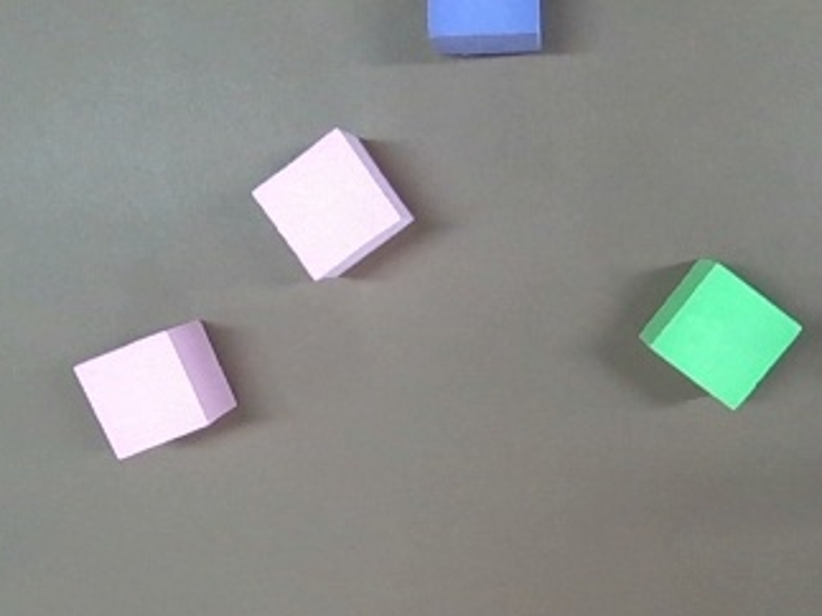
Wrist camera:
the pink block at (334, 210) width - 7 centimetres
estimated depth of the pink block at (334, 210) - 54 centimetres
